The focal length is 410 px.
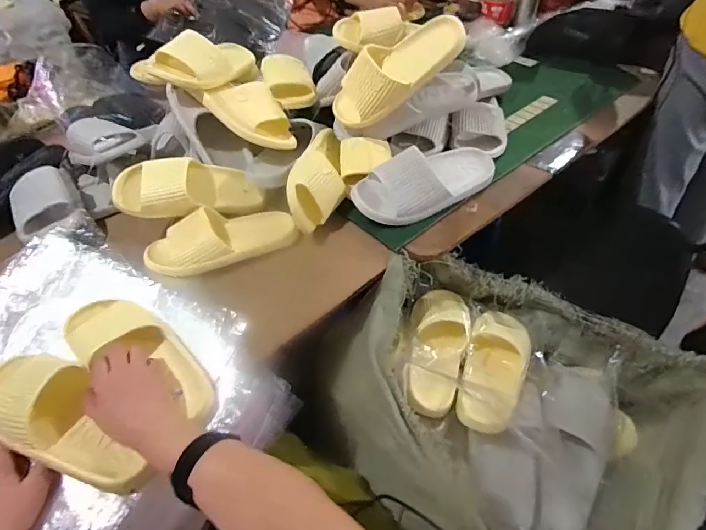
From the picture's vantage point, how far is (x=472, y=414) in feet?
2.11

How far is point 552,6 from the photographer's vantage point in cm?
125.3

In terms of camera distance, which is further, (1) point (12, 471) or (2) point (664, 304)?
(2) point (664, 304)

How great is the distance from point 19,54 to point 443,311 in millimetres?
2599

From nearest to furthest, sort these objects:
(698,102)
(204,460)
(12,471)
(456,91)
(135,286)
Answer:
(204,460), (12,471), (135,286), (456,91), (698,102)

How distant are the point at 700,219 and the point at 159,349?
61.37 inches

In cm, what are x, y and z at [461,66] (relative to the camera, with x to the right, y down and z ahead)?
(23.7, -43.5, 90.0)

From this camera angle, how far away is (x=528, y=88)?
108.9cm

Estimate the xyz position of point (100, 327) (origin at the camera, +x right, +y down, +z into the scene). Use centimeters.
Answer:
(-35.3, 8.7, 56.8)

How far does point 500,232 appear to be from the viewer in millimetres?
1156

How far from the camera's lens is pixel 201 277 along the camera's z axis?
2.145 ft

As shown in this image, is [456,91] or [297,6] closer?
[456,91]

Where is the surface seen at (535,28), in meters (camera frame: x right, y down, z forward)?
(0.540, -0.698, 1.213)

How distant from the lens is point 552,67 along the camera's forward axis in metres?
1.11

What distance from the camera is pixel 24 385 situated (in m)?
0.47

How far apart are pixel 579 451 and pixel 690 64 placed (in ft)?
3.01

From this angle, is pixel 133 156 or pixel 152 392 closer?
pixel 152 392

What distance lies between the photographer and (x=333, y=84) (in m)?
0.84

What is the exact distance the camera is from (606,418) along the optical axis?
2.188 feet

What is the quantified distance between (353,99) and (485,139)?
1.012ft

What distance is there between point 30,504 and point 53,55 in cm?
249.4

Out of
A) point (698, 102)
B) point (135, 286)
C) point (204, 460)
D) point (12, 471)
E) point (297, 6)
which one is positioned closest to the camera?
point (204, 460)

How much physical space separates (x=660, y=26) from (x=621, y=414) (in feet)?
3.30
